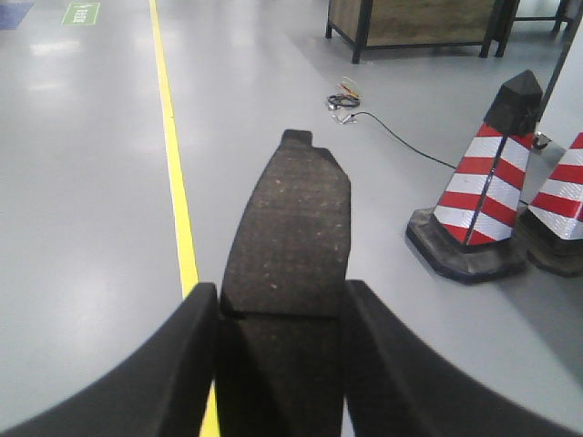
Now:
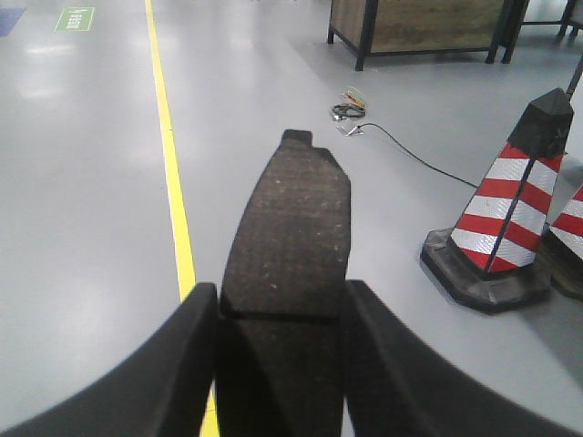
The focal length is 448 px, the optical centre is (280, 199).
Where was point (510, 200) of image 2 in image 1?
[486, 176]
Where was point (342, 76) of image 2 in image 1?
[338, 69]
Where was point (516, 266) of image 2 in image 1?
[493, 240]
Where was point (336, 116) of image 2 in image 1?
[331, 106]
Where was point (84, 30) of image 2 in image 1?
[90, 24]
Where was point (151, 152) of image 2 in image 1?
[153, 138]
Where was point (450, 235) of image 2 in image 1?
[433, 212]
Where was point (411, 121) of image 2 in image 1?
[403, 111]
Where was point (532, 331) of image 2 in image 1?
[507, 300]
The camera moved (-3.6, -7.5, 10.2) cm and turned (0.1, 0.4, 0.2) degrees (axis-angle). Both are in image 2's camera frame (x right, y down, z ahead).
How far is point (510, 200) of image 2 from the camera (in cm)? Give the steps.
Same point in image 1: (486, 176)
Lens distortion: small
Corrected for the turn = (486, 176) rotated by (-0.1, -0.4, -0.2) degrees = (482, 176)
Disparity in x = 482 − 510 = -28 px
Pixels from centre = 482 − 280 = 202 px
Depth = (focal length × move right − pixels from centre × move ahead) / disparity = (448 × (-3.6) − 202 × 10.2) / (-28) = (-1612.8 − 2060.4) / (-28) = -3673.2 / (-28) = 131.2 cm
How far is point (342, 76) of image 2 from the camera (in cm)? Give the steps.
Same point in image 1: (338, 69)
Lens distortion: small
Corrected for the turn = (338, 69) rotated by (-0.1, -0.4, -0.2) degrees = (334, 70)
Disparity in x = 334 − 342 = -8 px, too small to triangulate
Depth by eye ≈ 303.8 cm
